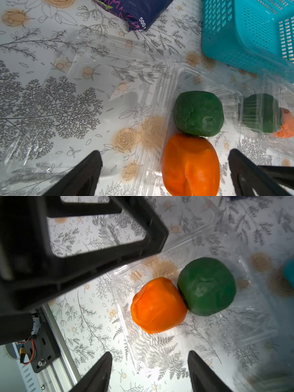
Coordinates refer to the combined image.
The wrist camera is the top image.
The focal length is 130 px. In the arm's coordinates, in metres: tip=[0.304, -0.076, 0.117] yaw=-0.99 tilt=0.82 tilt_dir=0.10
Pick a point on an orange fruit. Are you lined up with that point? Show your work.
Orange fruit: at (191, 167)
Where the gripper would land, going straight down: (131, 136)
Offset right in the image ~ 0.051 m
Offset up in the image ~ -0.025 m
Image right, in the arm's axes = (cos(yaw), sin(yaw)) = (cos(-0.99), sin(-0.99)) = (0.549, -0.836)
Image up, in the arm's axes = (-sin(yaw), cos(yaw)) = (0.836, 0.549)
Move = offset right * image right + offset up * image up = 0.051 * (0.549, -0.836) + (-0.025) * (0.836, 0.549) = (0.007, -0.056) m
New position = tip + move = (0.304, -0.076) + (0.007, -0.056) = (0.311, -0.132) m
Distance to move = sqrt(0.007**2 + (-0.056)**2) = 0.056 m
Lined up (within 0.02 m)? 0.056 >= 0.02, so no
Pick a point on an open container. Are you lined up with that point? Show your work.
Open container: at (162, 90)
Where the gripper would land, going straight down: (131, 136)
Offset right in the image ~ 0.047 m
Offset up in the image ~ 0.064 m
Image right, in the arm's axes = (cos(yaw), sin(yaw)) = (cos(-0.99), sin(-0.99)) = (0.549, -0.836)
Image up, in the arm's axes = (-sin(yaw), cos(yaw)) = (0.836, 0.549)
Move = offset right * image right + offset up * image up = 0.047 * (0.549, -0.836) + 0.064 * (0.836, 0.549) = (0.079, -0.004) m
New position = tip + move = (0.304, -0.076) + (0.079, -0.004) = (0.383, -0.080) m
Distance to move = sqrt(0.079**2 + (-0.004)**2) = 0.079 m
Lined up (within 0.02 m)? 0.079 >= 0.02, so no
